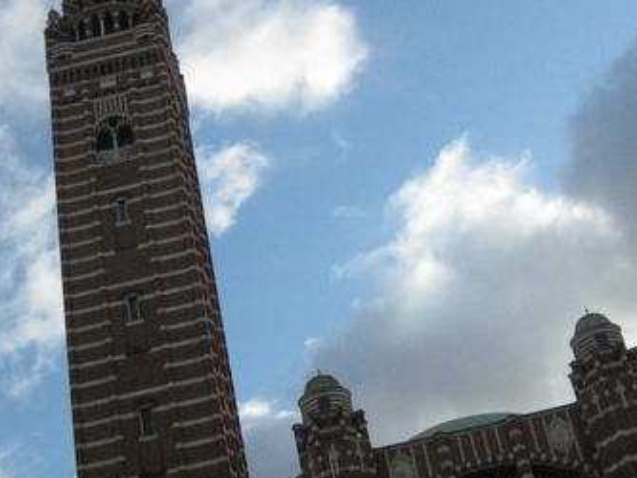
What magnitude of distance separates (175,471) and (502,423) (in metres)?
16.0

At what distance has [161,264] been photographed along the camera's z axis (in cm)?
5828

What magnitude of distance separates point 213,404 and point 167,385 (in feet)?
8.60

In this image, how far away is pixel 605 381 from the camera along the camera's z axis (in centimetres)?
4919

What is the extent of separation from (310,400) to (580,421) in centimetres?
1317

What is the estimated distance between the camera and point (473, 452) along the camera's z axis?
5159 cm

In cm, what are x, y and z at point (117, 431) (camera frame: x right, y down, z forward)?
(-989, 948, 5351)

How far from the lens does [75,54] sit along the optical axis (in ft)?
216

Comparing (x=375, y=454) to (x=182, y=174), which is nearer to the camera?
(x=375, y=454)

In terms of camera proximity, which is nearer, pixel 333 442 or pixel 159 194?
pixel 333 442

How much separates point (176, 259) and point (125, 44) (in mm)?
15289

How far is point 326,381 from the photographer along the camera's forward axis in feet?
171

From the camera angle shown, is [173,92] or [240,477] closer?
[240,477]

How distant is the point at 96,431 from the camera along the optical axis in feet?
176

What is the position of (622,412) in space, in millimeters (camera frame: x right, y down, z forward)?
(13793, 7844, 48225)

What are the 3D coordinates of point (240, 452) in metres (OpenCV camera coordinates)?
(-4.18, 11.36, 57.45)

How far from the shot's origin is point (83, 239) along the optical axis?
59346 mm

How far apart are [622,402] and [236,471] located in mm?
19319

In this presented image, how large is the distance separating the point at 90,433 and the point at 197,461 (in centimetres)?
567

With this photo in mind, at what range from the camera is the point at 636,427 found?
47824 millimetres

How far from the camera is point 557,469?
51126 mm
